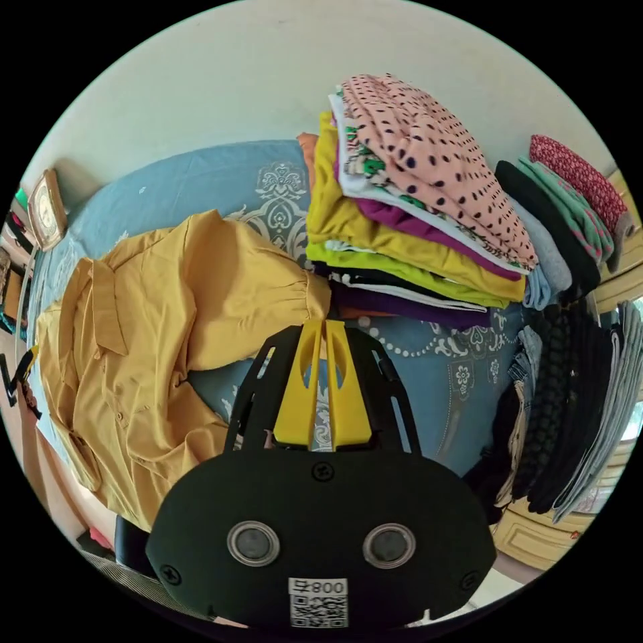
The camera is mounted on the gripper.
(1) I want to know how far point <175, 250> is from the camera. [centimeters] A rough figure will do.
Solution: 25 centimeters
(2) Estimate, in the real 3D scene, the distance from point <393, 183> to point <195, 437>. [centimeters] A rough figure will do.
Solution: 35 centimeters
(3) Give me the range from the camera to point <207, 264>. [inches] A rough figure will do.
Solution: 10 inches
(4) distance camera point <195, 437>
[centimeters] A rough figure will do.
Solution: 20 centimeters
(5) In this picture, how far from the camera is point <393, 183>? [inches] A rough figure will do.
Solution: 4 inches
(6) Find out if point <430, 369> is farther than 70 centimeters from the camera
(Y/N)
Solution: N
